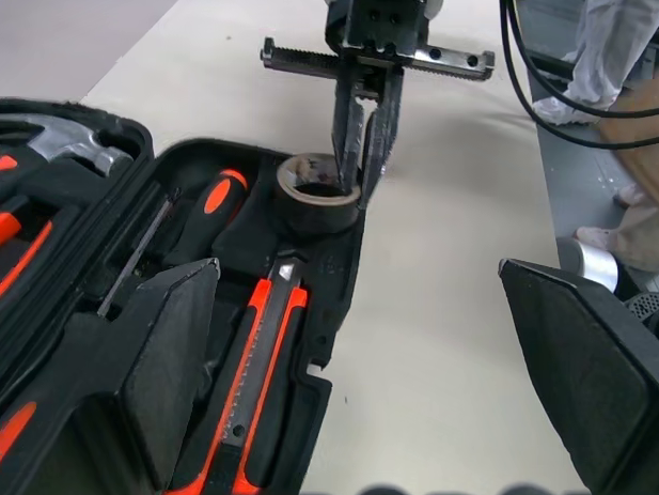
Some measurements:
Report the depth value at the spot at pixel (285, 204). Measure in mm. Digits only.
237
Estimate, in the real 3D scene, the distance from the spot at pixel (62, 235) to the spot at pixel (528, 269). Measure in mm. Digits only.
230
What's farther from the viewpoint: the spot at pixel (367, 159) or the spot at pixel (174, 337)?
spot at pixel (367, 159)
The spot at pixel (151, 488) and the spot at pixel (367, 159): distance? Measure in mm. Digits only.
196
